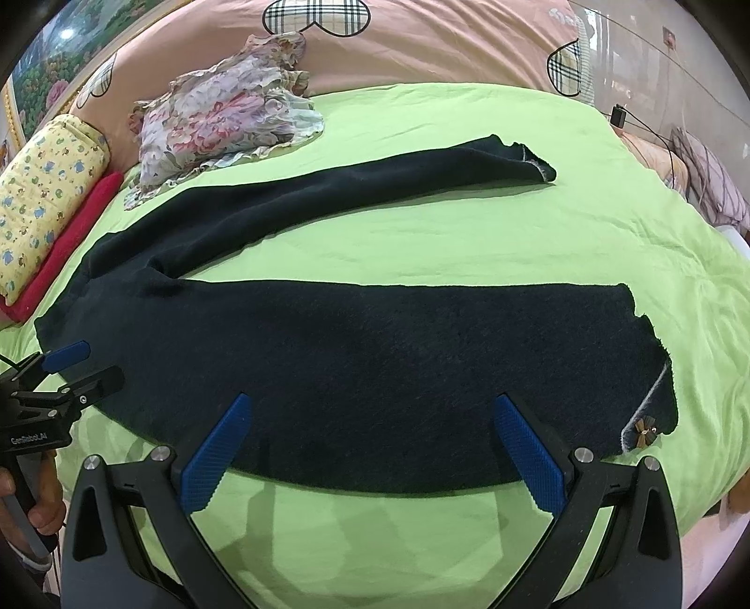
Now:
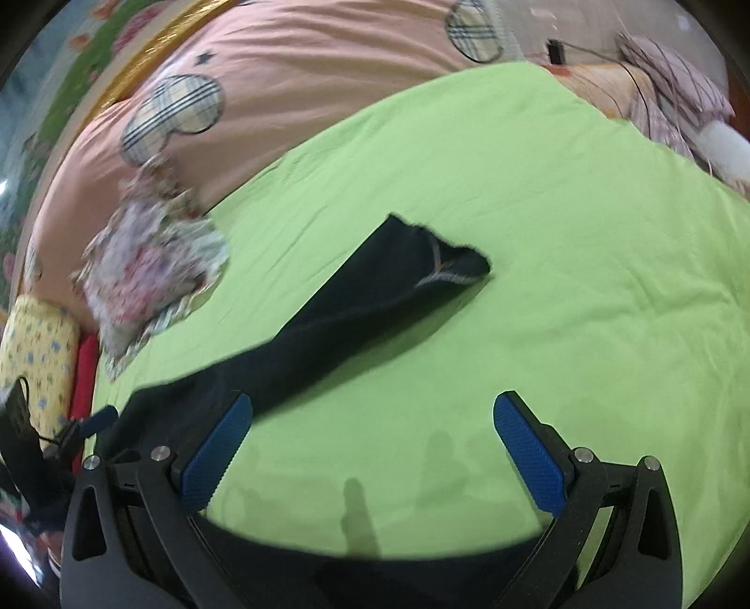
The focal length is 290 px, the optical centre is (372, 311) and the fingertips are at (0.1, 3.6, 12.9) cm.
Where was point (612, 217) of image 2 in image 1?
[629, 196]
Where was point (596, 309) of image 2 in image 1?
[615, 220]
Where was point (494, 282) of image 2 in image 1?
[556, 186]
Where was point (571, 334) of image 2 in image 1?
[601, 222]
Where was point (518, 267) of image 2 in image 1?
[571, 187]
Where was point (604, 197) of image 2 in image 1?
[627, 188]
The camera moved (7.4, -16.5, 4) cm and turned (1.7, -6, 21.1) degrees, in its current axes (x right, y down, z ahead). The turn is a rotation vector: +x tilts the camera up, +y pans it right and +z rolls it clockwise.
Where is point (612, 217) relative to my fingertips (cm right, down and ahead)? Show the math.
Same point in image 1: (629, 196)
Lens distortion: too large to triangulate
Depth by eye ~ 15.5 cm
Right of the camera ~ 18.3 cm
Down from the camera ~ -7.1 cm
From the fingertips = (right, down, depth) - fingertips = (18.3, -7.1, 15.5) - (0.1, 3.6, 12.9) = (18.2, -10.7, 2.6) cm
Between the fingers? no
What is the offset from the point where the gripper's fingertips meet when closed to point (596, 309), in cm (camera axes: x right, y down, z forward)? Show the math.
Same point in image 1: (615, 220)
Lens distortion: too large to triangulate
Depth by eye ~ 13.6 cm
Right of the camera ~ 13.5 cm
Down from the camera ~ -0.1 cm
From the fingertips = (right, down, depth) - fingertips = (13.5, -0.1, 13.6) - (0.1, 3.6, 12.9) = (13.4, -3.7, 0.7) cm
Between the fingers? no
